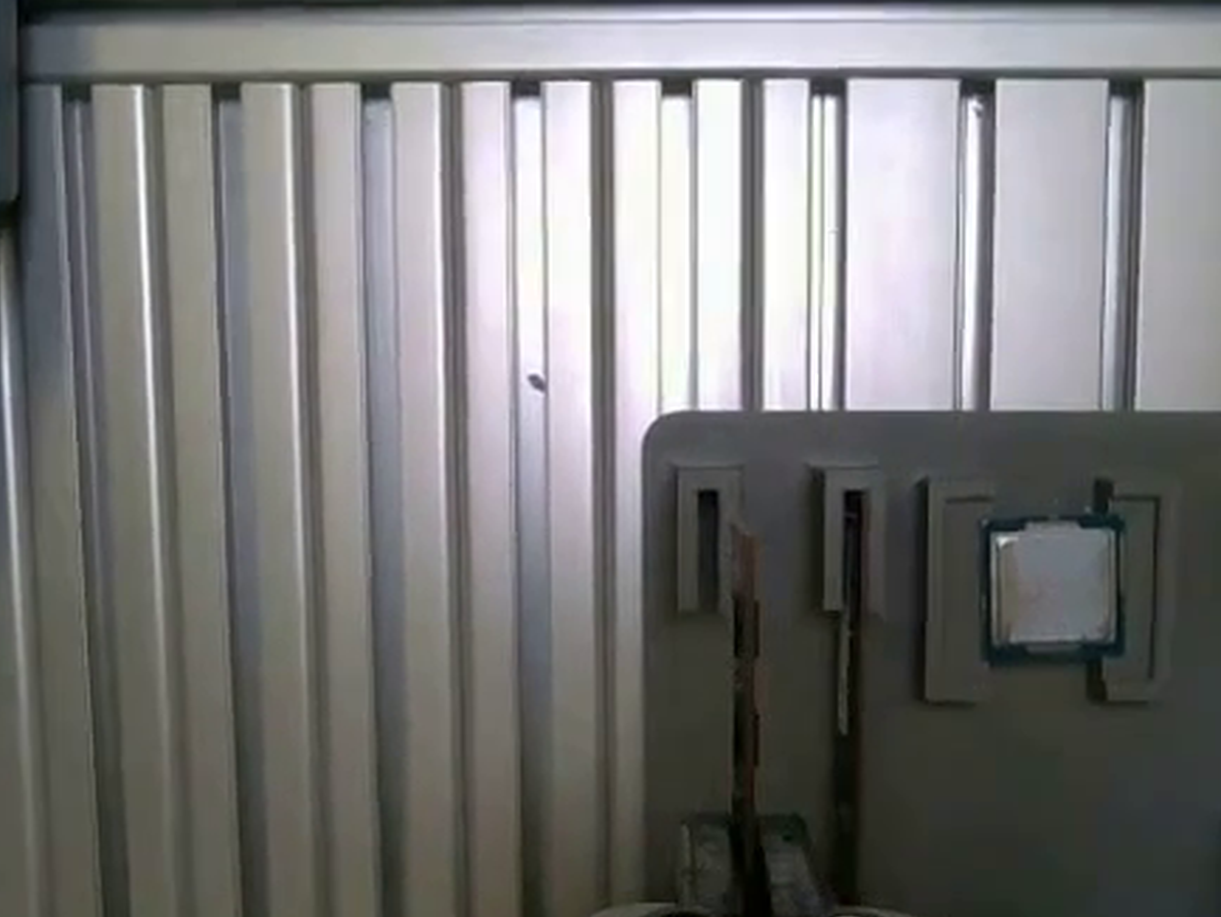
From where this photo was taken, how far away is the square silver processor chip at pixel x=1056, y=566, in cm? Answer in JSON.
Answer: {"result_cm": 28.2}
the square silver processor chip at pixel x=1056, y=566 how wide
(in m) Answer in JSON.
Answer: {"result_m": 0.033}
